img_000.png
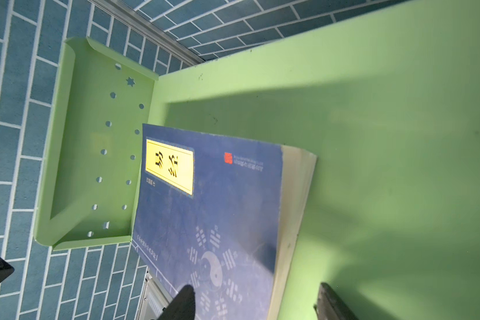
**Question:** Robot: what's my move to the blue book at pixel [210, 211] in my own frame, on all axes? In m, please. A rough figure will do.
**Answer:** left 0.03, up 0.01, forward 0.04

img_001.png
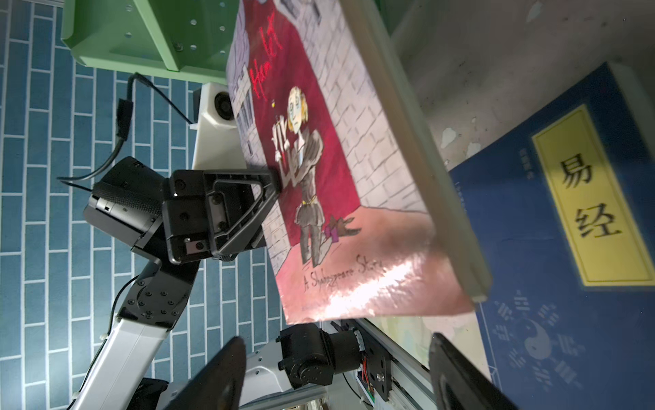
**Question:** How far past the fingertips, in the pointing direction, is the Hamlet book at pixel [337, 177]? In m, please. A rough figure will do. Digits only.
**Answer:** 0.03

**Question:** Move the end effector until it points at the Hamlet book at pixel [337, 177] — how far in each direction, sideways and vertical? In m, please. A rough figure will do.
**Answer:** right 0.00, up 0.06

